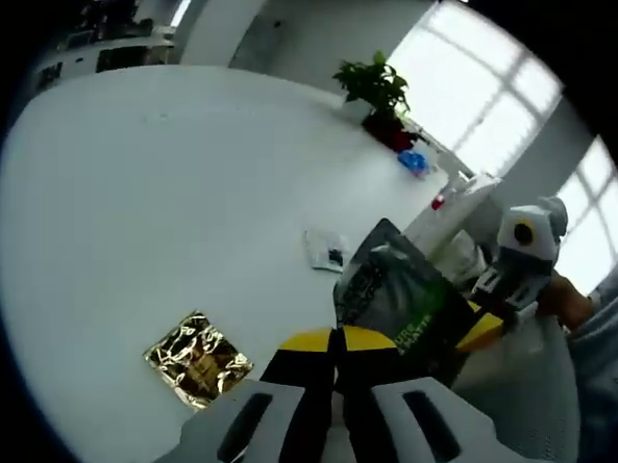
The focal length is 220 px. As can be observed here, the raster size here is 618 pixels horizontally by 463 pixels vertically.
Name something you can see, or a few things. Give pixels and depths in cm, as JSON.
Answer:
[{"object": "crumpled gold foil packet", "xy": [197, 356], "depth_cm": 12.9}, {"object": "potted plant", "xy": [376, 86], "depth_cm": 75.3}, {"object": "flat dark green sachet", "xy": [403, 308], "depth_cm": 14.3}, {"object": "white table", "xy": [163, 185], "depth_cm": 21.7}, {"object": "small white sachet", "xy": [327, 250], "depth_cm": 26.7}]

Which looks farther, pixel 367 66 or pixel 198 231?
pixel 367 66

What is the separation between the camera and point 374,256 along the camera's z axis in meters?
0.147

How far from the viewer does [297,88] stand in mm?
986

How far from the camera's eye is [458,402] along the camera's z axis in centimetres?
4.0

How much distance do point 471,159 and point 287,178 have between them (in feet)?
7.302

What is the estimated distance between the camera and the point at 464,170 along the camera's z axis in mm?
1736

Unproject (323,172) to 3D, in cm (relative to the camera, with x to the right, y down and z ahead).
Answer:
(2.7, -11.3, 41.1)

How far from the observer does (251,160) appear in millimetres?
329

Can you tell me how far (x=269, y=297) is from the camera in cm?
19.2

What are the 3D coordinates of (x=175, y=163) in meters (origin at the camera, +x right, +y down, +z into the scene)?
(-0.182, -0.090, 0.248)

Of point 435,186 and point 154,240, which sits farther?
point 435,186

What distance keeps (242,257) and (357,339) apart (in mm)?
148

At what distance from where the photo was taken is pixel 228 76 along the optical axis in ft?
2.229

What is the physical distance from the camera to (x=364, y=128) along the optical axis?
0.941 meters

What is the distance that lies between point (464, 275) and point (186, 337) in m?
0.251

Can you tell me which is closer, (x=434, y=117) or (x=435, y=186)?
(x=435, y=186)

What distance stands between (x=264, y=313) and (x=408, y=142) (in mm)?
983
